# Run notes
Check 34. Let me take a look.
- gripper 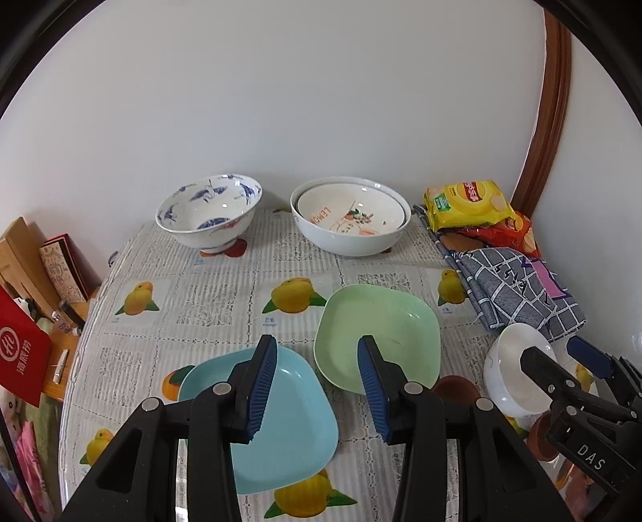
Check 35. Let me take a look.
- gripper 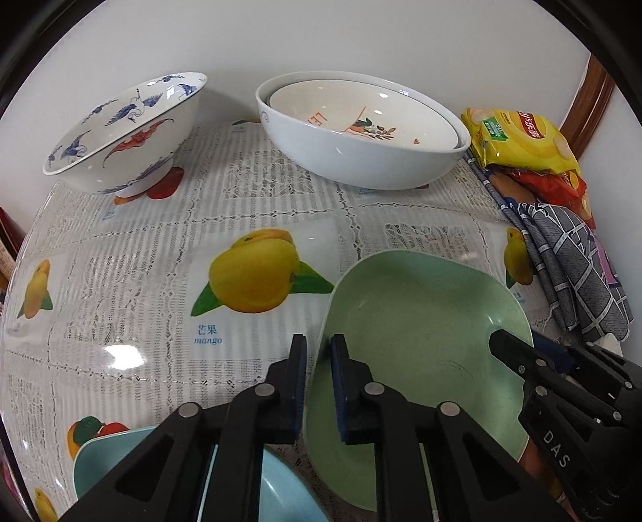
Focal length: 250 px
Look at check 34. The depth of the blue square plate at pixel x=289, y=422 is 213 millimetres.
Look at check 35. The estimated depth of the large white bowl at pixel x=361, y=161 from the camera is 146 millimetres.
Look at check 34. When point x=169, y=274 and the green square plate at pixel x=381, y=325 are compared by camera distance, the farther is point x=169, y=274.
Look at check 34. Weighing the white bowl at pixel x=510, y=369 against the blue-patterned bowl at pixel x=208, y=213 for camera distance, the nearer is the white bowl.
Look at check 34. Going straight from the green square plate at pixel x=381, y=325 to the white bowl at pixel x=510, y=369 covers 206 millimetres.
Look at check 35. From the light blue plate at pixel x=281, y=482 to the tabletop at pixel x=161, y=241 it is 175 millimetres.
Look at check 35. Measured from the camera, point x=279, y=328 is 139 millimetres away.
